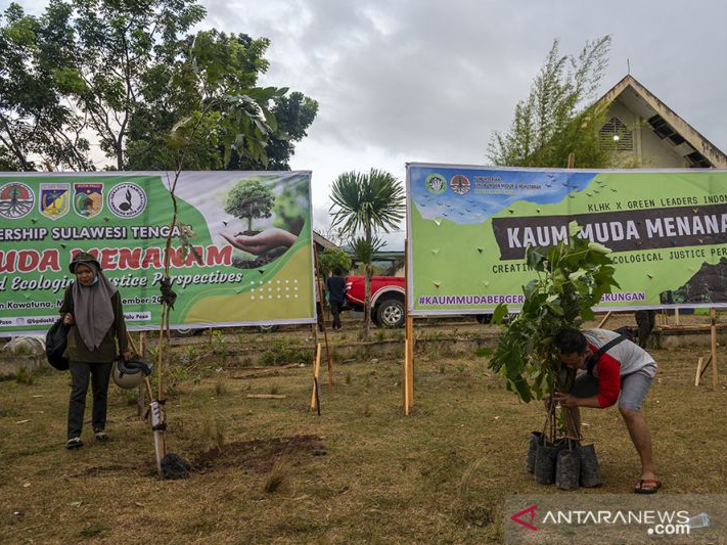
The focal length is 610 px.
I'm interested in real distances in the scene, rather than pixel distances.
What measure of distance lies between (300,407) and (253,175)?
8.93 ft

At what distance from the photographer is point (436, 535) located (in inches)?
131

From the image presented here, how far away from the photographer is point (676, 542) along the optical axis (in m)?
3.12

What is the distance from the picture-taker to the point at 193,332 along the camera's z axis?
14792mm

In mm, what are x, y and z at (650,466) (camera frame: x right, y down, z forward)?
(1846, 1248, 3858)

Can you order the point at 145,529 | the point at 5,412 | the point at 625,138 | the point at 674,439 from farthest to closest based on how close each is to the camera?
1. the point at 625,138
2. the point at 5,412
3. the point at 674,439
4. the point at 145,529

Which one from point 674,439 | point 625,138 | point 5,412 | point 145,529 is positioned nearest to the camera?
point 145,529

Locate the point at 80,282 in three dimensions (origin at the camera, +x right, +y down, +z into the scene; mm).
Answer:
(-2491, 90, 5427)

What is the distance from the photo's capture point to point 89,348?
17.7 feet

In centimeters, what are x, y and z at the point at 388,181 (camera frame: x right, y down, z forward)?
(58, -215, 1439)

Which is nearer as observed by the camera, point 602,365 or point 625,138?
point 602,365

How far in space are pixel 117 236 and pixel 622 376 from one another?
5540mm

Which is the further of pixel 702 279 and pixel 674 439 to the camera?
pixel 702 279

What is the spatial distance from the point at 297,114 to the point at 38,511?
2346 centimetres

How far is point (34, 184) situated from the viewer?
22.9ft

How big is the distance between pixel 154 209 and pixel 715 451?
19.9ft

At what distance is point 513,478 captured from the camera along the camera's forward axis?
4.23 meters

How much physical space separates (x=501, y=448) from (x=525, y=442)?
28 centimetres

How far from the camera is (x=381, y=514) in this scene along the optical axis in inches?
143

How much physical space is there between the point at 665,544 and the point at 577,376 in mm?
1360

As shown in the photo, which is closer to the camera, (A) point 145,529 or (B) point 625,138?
(A) point 145,529

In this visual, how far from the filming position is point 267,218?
717 cm

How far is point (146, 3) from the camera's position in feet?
56.3
